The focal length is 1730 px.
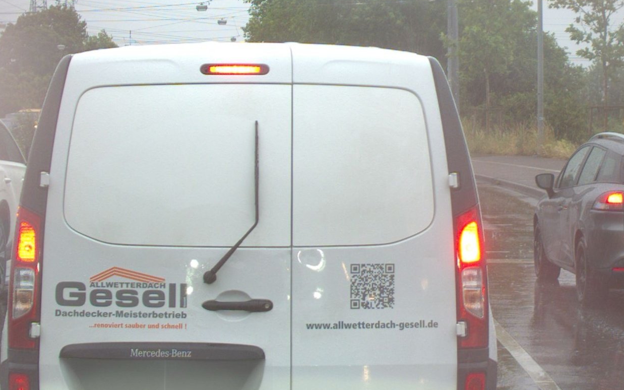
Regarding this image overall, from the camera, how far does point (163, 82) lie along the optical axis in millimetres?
5843

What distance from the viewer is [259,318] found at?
576cm

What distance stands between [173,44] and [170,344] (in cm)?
100

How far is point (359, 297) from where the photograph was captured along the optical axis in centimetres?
579

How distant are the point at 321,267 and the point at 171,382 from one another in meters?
0.63

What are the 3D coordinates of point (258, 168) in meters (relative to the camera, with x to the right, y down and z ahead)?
(-0.18, -0.09, 5.80)

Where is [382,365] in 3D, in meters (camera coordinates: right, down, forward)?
(0.24, 0.57, 5.79)

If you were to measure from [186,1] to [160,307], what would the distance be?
102cm

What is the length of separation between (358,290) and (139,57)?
1.08 m

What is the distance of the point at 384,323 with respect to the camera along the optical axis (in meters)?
5.81

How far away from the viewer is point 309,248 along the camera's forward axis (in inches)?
228

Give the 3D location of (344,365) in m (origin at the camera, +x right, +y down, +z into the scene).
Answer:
(0.11, 0.56, 5.76)

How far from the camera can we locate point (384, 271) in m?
5.79

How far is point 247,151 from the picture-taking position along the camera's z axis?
5.78 m

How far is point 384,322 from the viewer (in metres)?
5.80

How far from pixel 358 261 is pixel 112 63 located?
1074 mm

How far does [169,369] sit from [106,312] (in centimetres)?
28

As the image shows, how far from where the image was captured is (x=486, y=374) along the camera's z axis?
5829 mm
